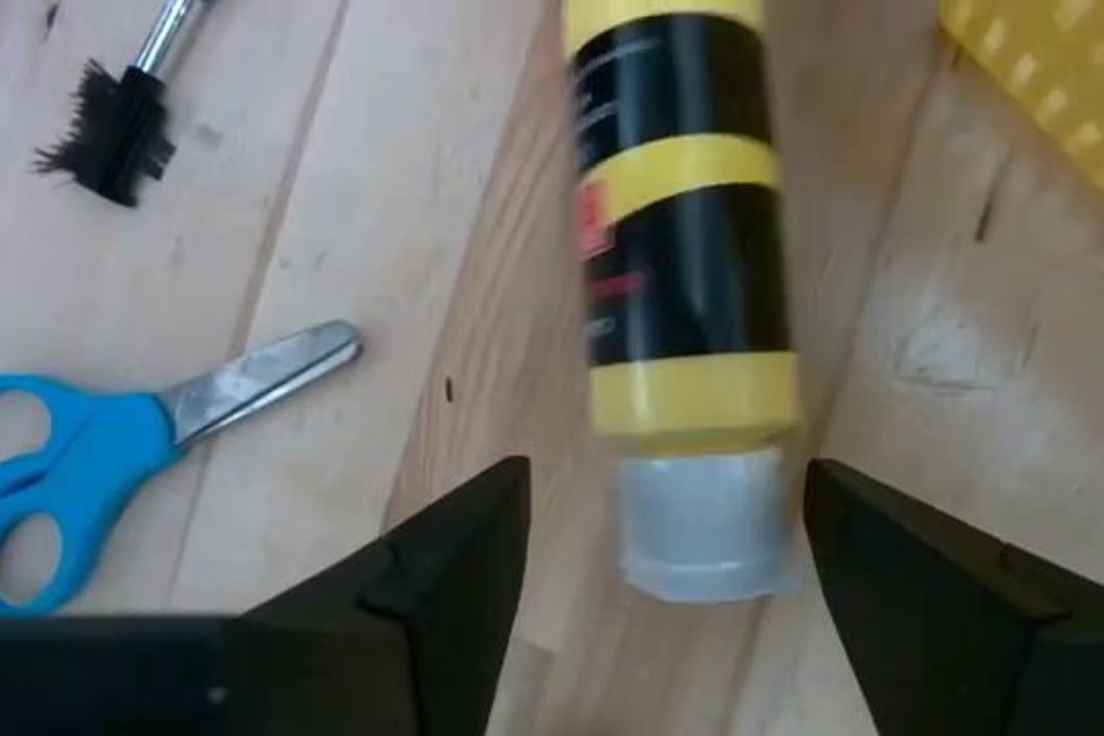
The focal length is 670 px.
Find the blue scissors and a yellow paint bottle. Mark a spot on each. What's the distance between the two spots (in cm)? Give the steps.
Blue scissors: at (119, 438), depth ≈ 14.4 cm
Yellow paint bottle: at (692, 354), depth ≈ 9.2 cm
Difference across the image ≈ 11.9 cm
Depth difference = 14.4 − 9.2 = 5.2 cm
Total distance = √(difference across the image² + depth difference²) = √(11.9² + 5.2²) = 13.0 cm
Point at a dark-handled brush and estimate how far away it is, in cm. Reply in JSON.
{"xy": [113, 150], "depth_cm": 15.0}
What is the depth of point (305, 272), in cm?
14.4
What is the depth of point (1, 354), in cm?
15.9
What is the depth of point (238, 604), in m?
0.14
